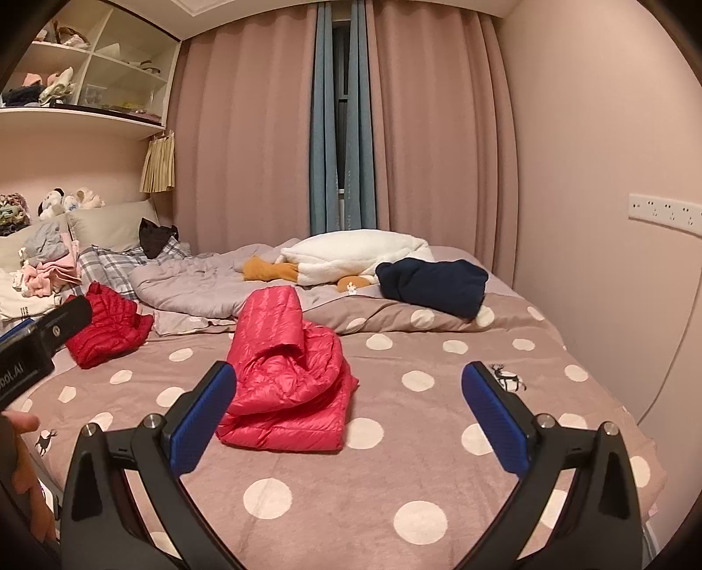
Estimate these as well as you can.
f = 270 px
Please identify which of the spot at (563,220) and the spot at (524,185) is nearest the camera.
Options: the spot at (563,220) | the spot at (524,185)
the spot at (563,220)

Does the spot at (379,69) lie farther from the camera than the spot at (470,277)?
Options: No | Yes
Yes

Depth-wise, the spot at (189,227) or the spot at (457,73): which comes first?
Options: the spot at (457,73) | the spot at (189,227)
the spot at (457,73)

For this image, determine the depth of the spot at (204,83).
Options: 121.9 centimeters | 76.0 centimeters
121.9 centimeters

